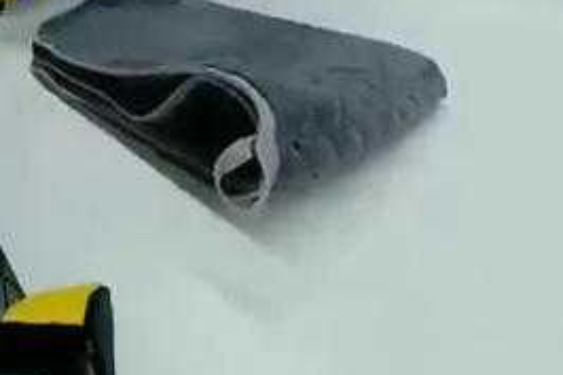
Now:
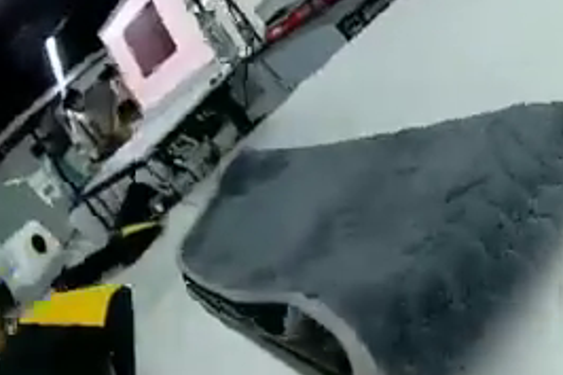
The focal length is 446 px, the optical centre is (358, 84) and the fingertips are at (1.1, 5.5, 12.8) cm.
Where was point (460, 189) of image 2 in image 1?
[345, 69]
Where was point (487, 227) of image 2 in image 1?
[366, 97]
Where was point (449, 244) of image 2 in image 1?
[341, 91]
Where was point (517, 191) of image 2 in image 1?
[389, 90]
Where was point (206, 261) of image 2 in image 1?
[66, 42]
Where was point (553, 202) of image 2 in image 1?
[407, 111]
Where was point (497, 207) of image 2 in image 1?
[374, 90]
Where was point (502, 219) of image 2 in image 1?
[377, 99]
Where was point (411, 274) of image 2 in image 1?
[313, 92]
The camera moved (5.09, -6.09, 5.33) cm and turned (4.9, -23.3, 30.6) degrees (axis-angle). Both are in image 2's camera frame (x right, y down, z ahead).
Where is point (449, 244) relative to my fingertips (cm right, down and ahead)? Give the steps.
In image 1: (341, 91)
Lens distortion: small
With the camera's turn undone = (341, 91) rotated by (-4.9, 23.3, -30.6) degrees = (539, 88)
Parallax in y = 88 − 244 = -156 px
Pixels from centre = 88 − 84 = 4 px
Depth = (focal length × move down − pixels from centre × move ahead) ÷ parallax = (446 × (-6.09) − 4 × 5.33) ÷ (-156) = (-2716.14 − 21.32) ÷ (-156) = -2737.46 ÷ (-156) = 17.5 cm
Right of the camera ≈ 3.8 cm
Down from the camera ≈ 6.7 cm
From the fingertips = (right, down, depth) − fingertips = (3.8, 6.7, 17.5) − (1.1, 5.5, 12.8) = (2.7, 1.2, 4.7) cm
Is that point where the fingertips would close? no
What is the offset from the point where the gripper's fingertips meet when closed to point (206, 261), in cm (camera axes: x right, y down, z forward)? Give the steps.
In image 1: (66, 42)
Lens distortion: too large to triangulate
Depth ≈ 33.6 cm
Right of the camera ≈ -12.7 cm
Down from the camera ≈ 14.8 cm
From the fingertips = (right, down, depth) − fingertips = (-12.7, 14.8, 33.6) − (1.1, 5.5, 12.8) = (-13.8, 9.3, 20.8) cm
Is that point where the fingertips would close? no
